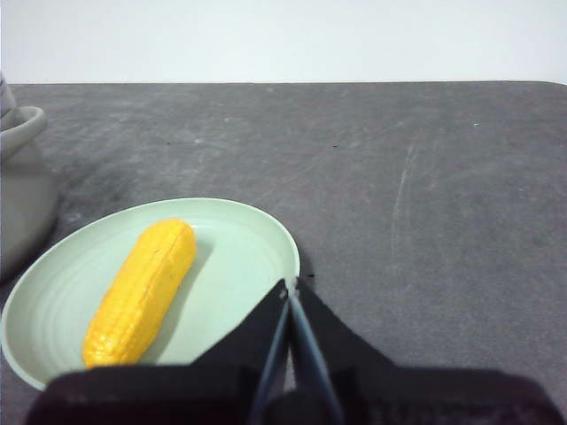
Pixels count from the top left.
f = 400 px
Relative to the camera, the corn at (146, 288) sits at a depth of 10.1 in.
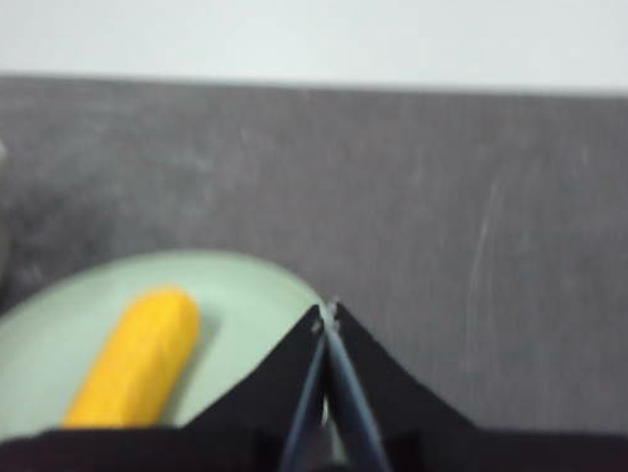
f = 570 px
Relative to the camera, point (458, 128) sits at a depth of 25.1 in.
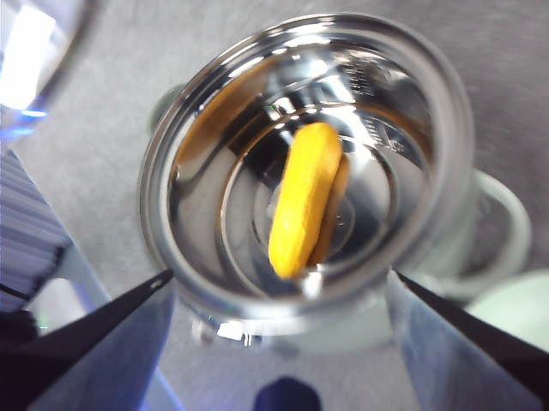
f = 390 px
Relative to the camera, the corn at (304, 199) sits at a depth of 11.6 in.
